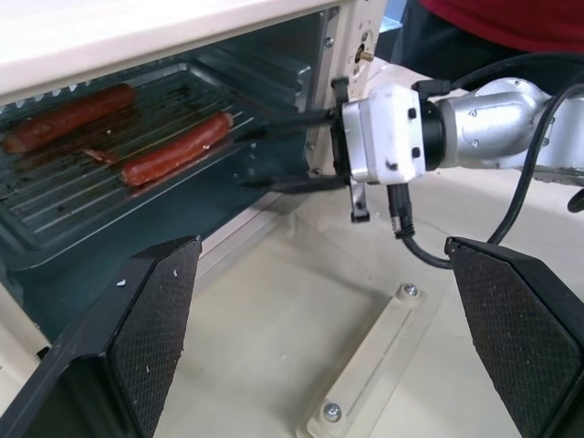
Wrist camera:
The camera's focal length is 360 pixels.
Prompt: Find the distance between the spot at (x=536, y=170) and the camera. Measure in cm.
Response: 23.4

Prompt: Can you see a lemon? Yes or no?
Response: no

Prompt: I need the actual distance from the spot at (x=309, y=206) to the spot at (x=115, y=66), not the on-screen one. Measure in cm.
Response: 24.0

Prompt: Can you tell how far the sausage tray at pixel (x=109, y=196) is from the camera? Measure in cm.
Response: 24.7

